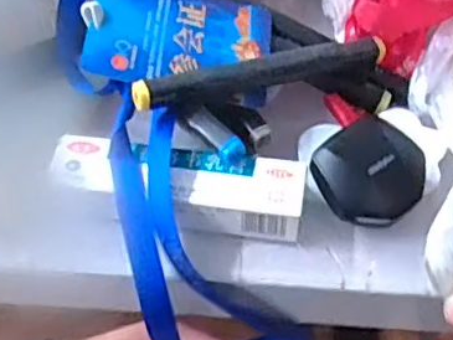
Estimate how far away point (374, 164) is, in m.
0.347
